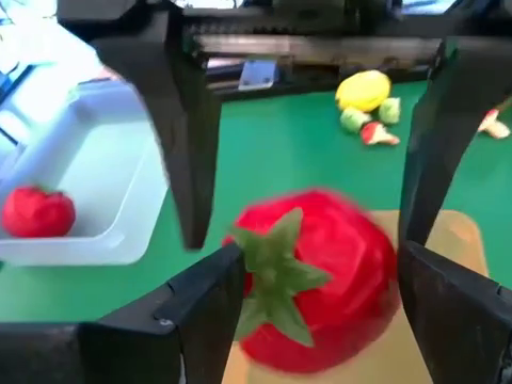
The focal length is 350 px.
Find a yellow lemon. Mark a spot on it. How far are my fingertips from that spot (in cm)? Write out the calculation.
Where the fingertips would meet: pixel (325, 255), depth ≈ 11.0 cm
Yellow lemon: pixel (362, 94), depth ≈ 41.1 cm
Forward = object depth - fingertip depth = 41.1 - 11.0 = 30.1 cm
Right of the fingertips ≈ 7.2 cm
Down from the fingertips ≈ -13.9 cm
Total distance = √(forward² + right² + down²) = √(30.1² + 7.2² + (-13.9)²) = 33.9 cm
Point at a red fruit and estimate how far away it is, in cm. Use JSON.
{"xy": [37, 213], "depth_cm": 36.1}
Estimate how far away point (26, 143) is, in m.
0.451
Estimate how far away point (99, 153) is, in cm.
49.3
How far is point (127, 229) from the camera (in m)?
0.336
